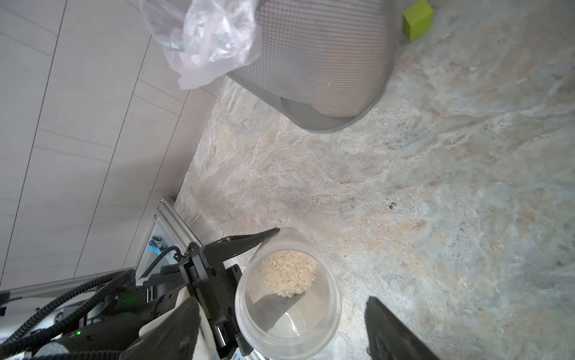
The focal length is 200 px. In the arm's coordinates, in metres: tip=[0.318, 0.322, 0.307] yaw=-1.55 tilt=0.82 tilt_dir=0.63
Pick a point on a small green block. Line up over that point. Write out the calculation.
Small green block: at (418, 15)
Spot straight below the gripper: (370, 252)
Error right in the picture ≈ 0.098 m
Error up in the picture ≈ 0.330 m
Picture right, in the arm's axes = (cos(yaw), sin(yaw)) = (cos(-1.55), sin(-1.55)) = (0.021, -1.000)
Picture up, in the arm's axes = (-sin(yaw), cos(yaw)) = (1.000, 0.021)
Move = error right × picture right + error up × picture up = 0.098 × (0.021, -1.000) + 0.330 × (1.000, 0.021) = (0.332, -0.091) m
Target = tip + move = (0.318, 0.322) + (0.332, -0.091) = (0.650, 0.231) m
Length of the move = √(0.332² + (-0.091)²) = 0.344 m
Already lined up (within 0.02 m)? 0.344 ≥ 0.02, so no
